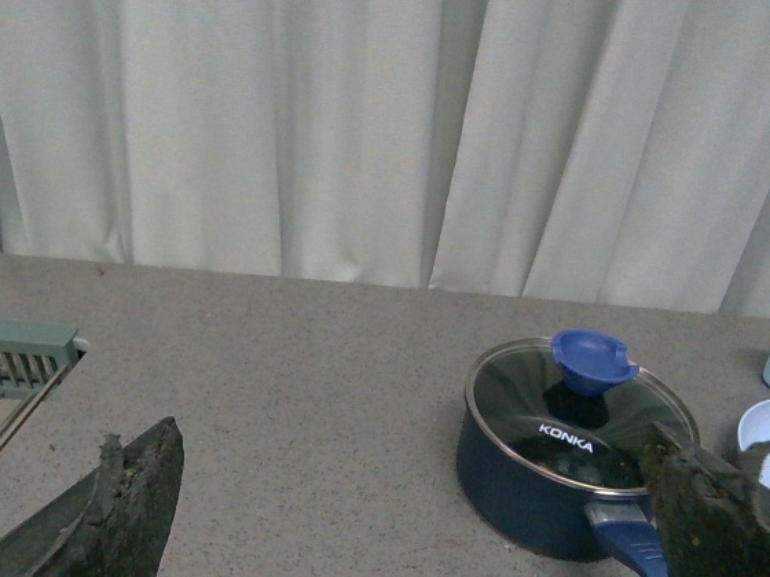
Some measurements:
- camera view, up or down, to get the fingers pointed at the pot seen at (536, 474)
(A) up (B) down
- (B)
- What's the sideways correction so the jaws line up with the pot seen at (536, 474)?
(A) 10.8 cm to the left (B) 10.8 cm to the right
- (B)
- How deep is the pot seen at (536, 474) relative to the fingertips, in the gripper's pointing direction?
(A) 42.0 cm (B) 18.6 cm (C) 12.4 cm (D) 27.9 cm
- (B)
